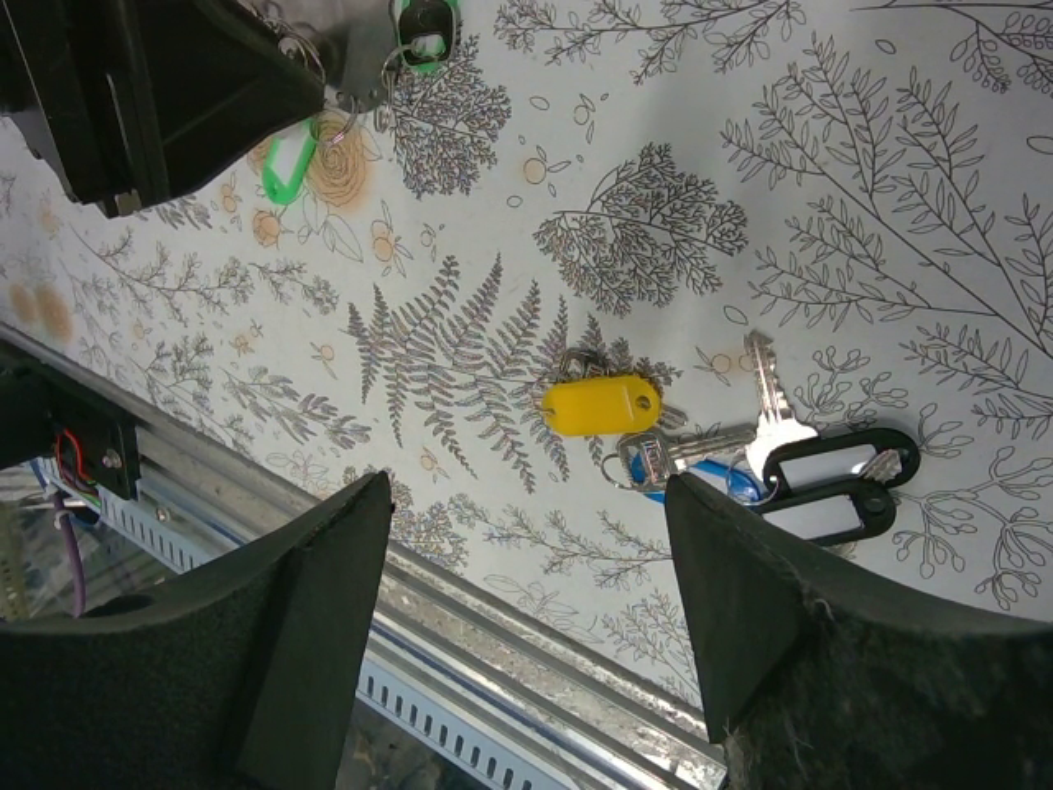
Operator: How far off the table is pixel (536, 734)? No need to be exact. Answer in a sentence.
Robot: Relative to the table, the height of pixel (536, 734) is 0 centimetres.
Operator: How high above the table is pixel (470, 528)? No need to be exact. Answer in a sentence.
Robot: Measured up from the table, pixel (470, 528) is at 0 centimetres.
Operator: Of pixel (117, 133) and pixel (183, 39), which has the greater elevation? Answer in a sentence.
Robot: Of pixel (117, 133) and pixel (183, 39), pixel (117, 133) is higher.
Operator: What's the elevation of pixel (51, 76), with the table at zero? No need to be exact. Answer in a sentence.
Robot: Relative to the table, the height of pixel (51, 76) is 12 centimetres.
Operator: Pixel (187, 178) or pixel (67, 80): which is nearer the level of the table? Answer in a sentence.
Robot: The one that's lower is pixel (187, 178).
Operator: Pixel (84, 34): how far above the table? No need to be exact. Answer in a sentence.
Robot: Relative to the table, the height of pixel (84, 34) is 11 centimetres.
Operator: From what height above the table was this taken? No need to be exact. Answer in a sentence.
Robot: The camera is 22 centimetres above the table.
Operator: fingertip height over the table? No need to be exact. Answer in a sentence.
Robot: To bring its tips level with the table, the hand must descend 10 centimetres.
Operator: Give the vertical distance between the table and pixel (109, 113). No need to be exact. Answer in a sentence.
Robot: Relative to the table, the height of pixel (109, 113) is 10 centimetres.
